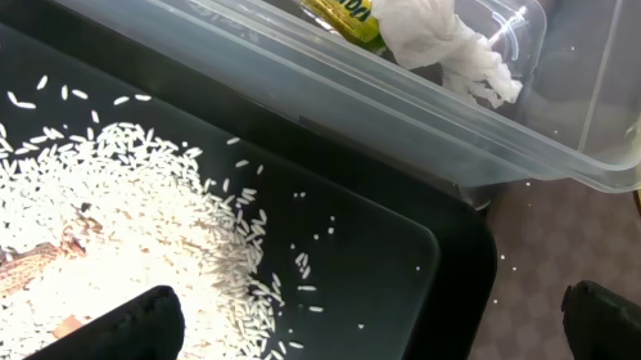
> Fingertips to the white tissue: how far? Use centimeters.
13
> What direction, left or right, puts the gripper in line with the black tray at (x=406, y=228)?
right
> Along the line the hand is pointing, how far ahead of the fingertips does the black tray lie? Use centimeters.
11
